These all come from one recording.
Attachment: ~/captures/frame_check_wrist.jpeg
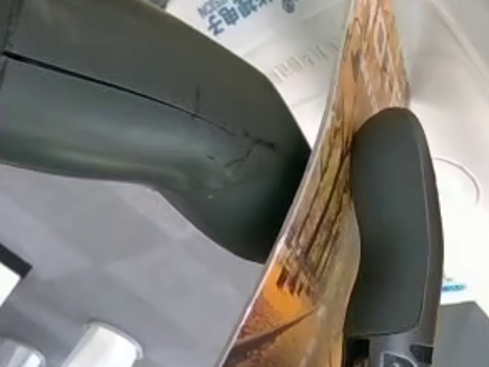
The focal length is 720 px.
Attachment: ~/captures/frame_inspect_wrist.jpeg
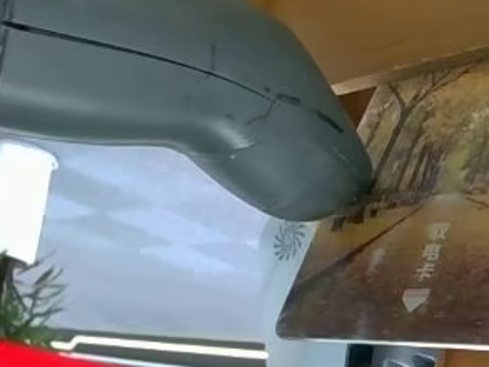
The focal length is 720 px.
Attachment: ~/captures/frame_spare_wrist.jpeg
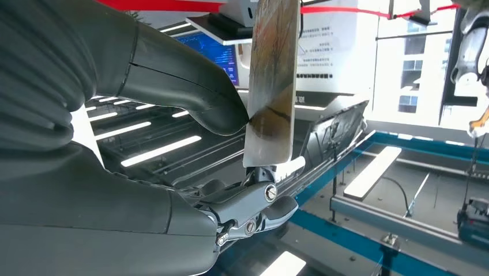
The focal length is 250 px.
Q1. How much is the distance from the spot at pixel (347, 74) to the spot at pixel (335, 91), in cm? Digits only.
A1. 45.8

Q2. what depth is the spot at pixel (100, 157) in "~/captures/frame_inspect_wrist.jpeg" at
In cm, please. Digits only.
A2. 301.2

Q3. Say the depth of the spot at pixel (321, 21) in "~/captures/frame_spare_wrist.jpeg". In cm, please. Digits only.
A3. 552.5

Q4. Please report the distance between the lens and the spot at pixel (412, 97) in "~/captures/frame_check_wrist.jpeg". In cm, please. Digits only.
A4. 17.0

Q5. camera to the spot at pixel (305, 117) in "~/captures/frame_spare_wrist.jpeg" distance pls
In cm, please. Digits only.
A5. 635.4

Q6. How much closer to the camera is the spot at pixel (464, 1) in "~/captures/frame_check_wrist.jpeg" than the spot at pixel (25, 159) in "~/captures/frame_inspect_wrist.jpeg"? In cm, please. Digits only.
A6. 289.8

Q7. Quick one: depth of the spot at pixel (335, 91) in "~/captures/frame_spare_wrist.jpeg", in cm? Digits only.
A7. 569.9

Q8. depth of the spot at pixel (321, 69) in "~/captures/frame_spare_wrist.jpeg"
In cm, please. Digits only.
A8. 579.5

